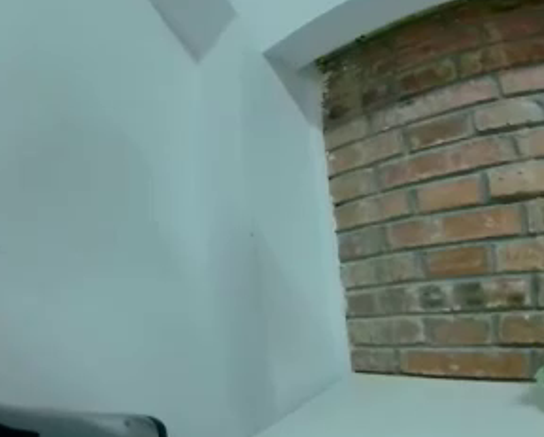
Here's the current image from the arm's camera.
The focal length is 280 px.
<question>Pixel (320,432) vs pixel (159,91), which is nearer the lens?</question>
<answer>Pixel (320,432) is in front.</answer>
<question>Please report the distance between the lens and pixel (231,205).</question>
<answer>Looks like 19.7 inches.</answer>
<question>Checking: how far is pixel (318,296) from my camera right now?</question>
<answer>Estimated at 20.5 inches.</answer>
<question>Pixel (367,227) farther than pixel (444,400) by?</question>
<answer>9.2 inches.</answer>
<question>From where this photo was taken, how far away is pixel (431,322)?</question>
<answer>I'd estimate 16.2 inches.</answer>
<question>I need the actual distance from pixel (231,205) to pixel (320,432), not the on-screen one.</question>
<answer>14.9 inches</answer>
